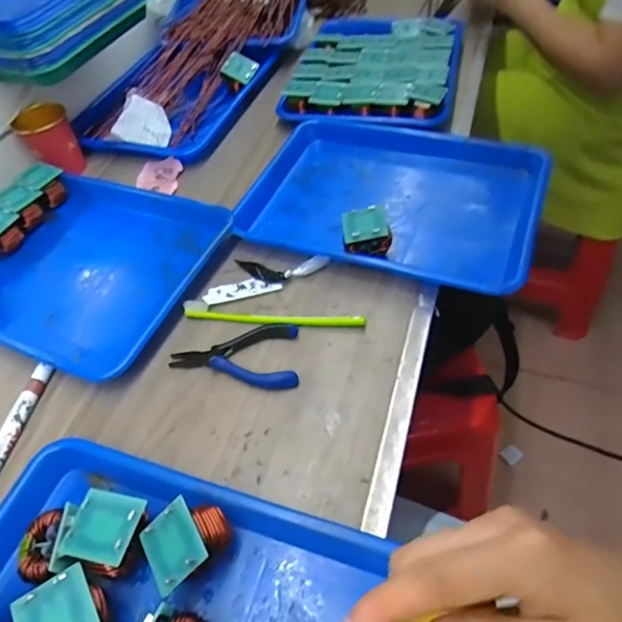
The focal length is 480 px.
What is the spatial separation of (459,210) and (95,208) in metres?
0.48

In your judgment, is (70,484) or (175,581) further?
(70,484)

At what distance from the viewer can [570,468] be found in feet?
3.54

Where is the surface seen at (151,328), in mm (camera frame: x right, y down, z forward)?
(-162, 17, 492)

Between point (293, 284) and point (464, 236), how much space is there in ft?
0.70

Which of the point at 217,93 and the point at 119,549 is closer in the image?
the point at 119,549

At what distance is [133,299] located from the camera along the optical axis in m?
0.54

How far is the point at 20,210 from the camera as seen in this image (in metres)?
0.61

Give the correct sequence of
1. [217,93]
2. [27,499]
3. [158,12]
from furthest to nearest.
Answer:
[158,12]
[217,93]
[27,499]

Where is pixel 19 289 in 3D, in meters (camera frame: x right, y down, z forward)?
(-0.354, -0.026, 0.586)

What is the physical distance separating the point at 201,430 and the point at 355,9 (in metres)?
1.08

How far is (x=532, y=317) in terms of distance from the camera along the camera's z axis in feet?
4.59

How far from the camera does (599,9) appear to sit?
100.9 centimetres

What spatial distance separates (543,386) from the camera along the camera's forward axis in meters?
1.28

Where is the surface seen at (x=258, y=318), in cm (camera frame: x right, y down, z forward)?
(-5.4, 0.8, 49.5)

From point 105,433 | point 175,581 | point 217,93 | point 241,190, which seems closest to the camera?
point 175,581

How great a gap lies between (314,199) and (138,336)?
0.28m

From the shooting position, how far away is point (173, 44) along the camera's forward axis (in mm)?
881

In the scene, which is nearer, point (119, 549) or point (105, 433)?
point (119, 549)

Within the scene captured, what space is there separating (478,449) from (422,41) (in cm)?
67.0

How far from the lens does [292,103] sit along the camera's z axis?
0.75m

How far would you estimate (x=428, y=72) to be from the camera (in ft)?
2.40

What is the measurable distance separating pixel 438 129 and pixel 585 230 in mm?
746
